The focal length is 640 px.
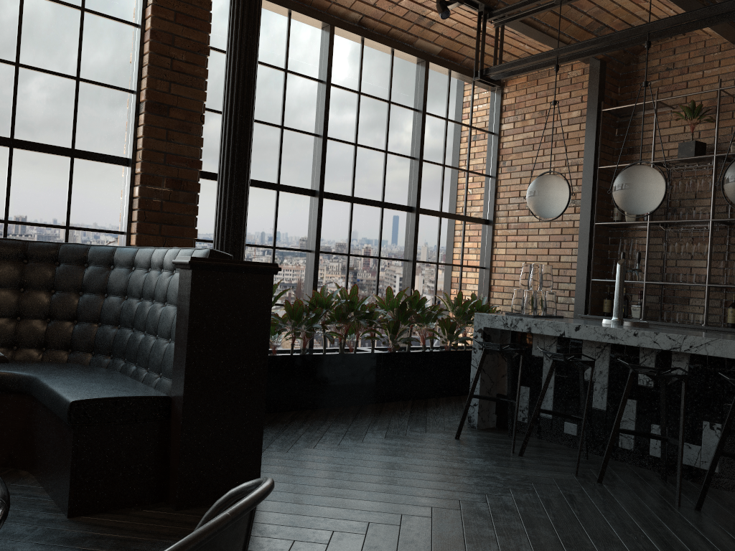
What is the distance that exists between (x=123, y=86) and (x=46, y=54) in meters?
0.55

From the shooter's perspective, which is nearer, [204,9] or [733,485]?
[733,485]

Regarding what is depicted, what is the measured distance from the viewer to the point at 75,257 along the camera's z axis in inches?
152

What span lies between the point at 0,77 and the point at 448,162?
432 cm

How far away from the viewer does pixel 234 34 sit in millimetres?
3948

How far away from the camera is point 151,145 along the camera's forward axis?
4.73 m

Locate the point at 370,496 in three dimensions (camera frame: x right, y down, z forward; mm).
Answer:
(13, 1127, 3240)

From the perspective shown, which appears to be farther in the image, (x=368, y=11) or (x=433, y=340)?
(x=433, y=340)

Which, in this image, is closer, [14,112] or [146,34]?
[14,112]

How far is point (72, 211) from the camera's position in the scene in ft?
15.1

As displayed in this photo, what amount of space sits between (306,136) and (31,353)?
10.0 ft

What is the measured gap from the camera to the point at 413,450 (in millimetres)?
4182

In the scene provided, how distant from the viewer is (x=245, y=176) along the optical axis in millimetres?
3983

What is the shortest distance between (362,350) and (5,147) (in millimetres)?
3250

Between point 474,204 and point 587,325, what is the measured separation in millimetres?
3260

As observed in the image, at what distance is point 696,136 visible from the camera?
606cm

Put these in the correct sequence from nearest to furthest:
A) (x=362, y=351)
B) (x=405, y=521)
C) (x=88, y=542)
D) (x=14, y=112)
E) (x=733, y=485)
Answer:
(x=88, y=542) → (x=405, y=521) → (x=733, y=485) → (x=14, y=112) → (x=362, y=351)

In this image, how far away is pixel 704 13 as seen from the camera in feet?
13.2

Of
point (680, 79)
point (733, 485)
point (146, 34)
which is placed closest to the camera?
point (733, 485)

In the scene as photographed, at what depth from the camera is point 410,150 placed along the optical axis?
664cm

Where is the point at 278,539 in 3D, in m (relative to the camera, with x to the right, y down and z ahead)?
(-0.37, 1.10, 2.64)

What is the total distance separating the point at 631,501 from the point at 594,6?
433 centimetres

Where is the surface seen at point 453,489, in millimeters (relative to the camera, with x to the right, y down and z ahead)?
(463, 1158, 3439)
